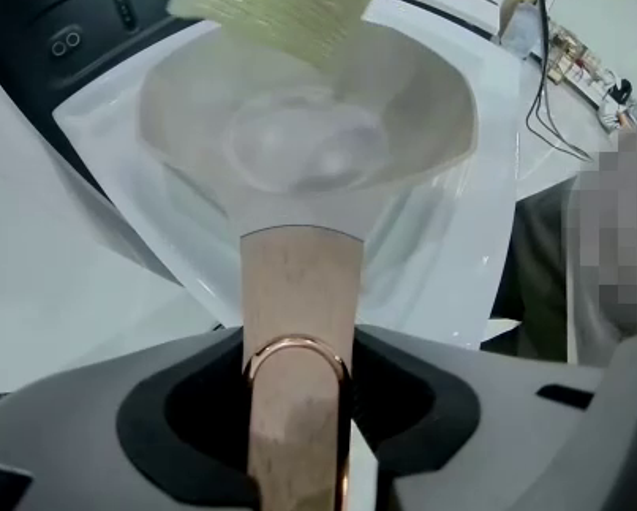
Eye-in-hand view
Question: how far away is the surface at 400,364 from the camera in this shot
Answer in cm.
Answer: The depth is 8.3 centimetres.

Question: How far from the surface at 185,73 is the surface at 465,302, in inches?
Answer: About 13.5 inches.

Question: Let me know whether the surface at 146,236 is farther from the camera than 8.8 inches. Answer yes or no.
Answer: no

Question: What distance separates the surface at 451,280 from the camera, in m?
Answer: About 0.189 metres from the camera.

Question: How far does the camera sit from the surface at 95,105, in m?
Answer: About 0.173 metres from the camera.

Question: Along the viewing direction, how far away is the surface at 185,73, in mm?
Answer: It's roughly 181 millimetres from the lens.

